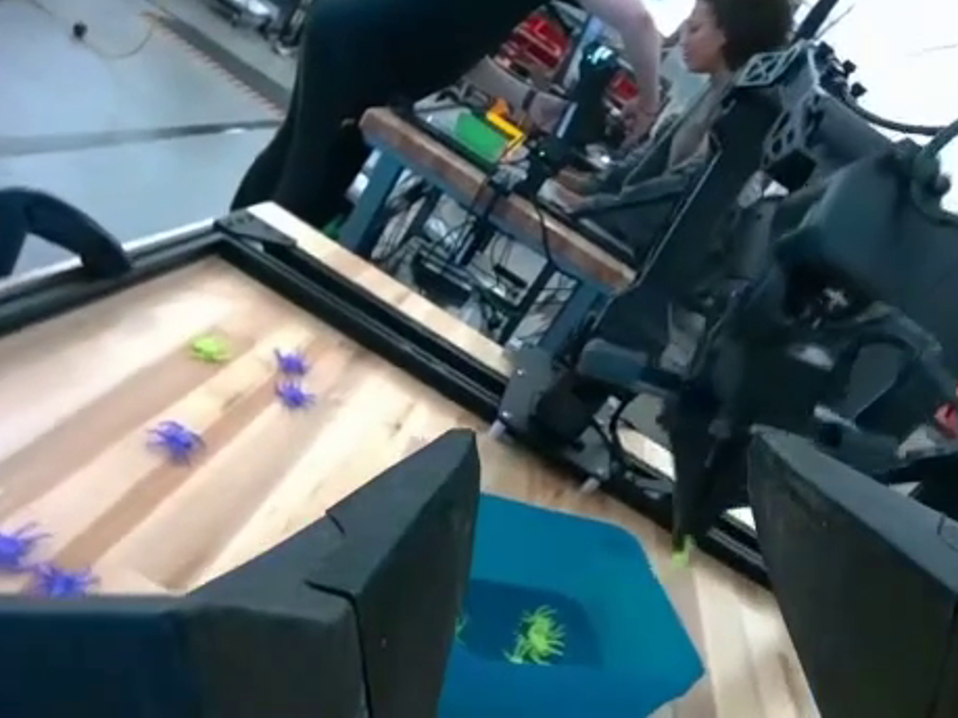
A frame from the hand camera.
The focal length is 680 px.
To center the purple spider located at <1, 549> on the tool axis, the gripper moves 0.266 m to the left and 0.136 m down.
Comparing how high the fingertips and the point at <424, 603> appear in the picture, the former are higher.
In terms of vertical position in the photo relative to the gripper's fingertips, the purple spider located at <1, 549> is further down.
